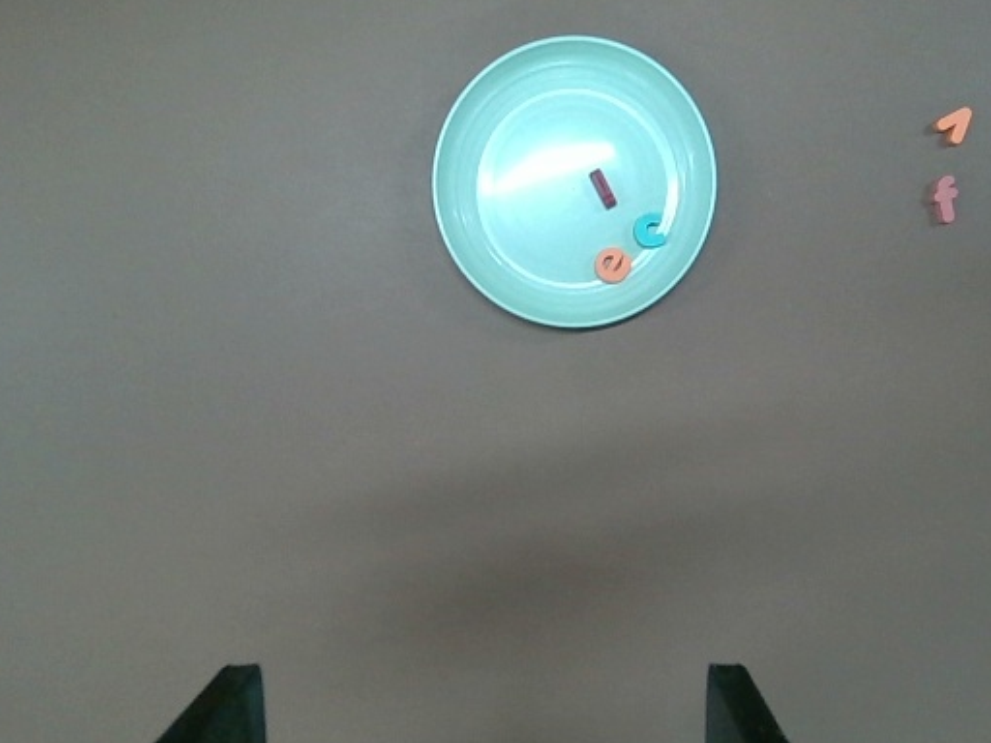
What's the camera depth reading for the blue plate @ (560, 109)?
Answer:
20.8 inches
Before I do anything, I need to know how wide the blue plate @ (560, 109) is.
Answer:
7.7 inches
